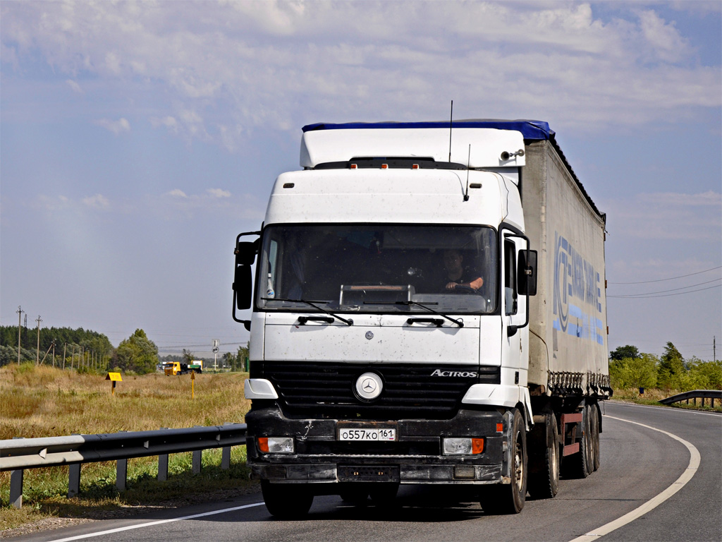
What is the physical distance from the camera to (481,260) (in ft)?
59.0

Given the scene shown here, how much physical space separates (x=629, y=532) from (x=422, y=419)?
83.2 inches

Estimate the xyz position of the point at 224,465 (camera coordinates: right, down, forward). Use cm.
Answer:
(-197, 281, 2783)

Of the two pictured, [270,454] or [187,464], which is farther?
[187,464]

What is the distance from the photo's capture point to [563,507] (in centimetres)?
2117

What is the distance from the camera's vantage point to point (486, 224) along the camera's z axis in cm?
1823

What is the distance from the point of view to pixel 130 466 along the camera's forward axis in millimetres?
29703

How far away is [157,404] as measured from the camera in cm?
6850

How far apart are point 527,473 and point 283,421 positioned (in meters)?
3.99

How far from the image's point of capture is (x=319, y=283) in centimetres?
1805

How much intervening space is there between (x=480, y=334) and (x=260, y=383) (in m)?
2.12

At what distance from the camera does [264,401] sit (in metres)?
18.0

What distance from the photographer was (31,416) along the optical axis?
2099 inches

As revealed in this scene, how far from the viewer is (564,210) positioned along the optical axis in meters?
25.0

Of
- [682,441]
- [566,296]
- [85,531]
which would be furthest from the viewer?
[682,441]

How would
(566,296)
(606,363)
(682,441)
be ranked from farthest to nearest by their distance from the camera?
(682,441)
(606,363)
(566,296)

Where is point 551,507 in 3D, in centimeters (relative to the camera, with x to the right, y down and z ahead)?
(209, 259, 2106)

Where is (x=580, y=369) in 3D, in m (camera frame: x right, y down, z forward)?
(3.15, 1.41, 27.59)

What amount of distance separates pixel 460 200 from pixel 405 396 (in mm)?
2126

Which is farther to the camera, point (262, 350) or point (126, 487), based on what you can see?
point (126, 487)

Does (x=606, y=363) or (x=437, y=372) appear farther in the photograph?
(x=606, y=363)

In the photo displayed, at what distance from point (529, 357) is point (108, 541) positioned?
6630 millimetres

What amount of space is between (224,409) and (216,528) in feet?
136
